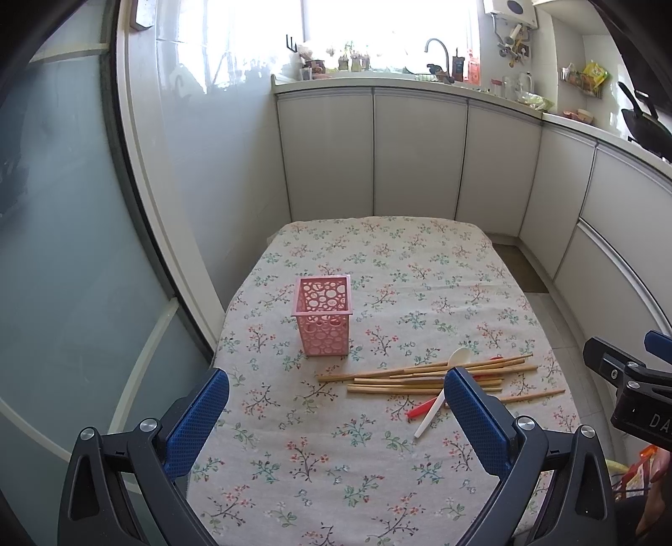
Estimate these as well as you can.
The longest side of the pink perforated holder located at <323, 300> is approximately 4.7 inches.
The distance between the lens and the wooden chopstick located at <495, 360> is 13.8 inches.
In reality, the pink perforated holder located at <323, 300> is 2.7 inches wide.
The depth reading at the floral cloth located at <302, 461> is 10.8 inches.
